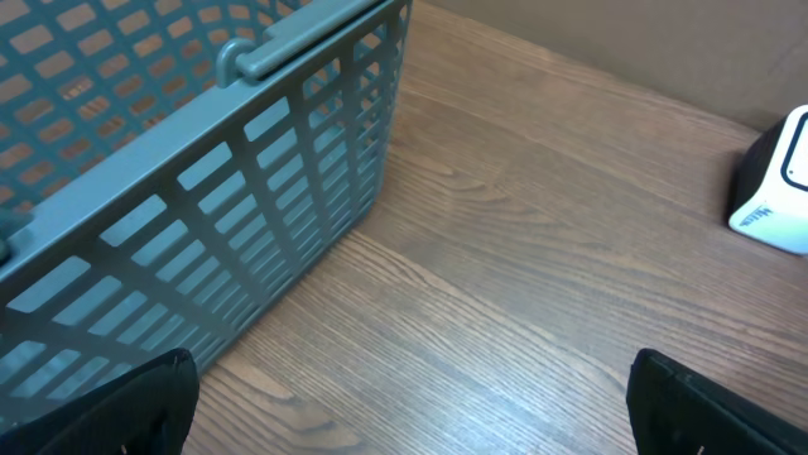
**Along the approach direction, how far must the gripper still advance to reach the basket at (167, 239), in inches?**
3.8 in more.

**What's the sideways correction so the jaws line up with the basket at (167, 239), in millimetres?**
It comes to 110 mm to the left.

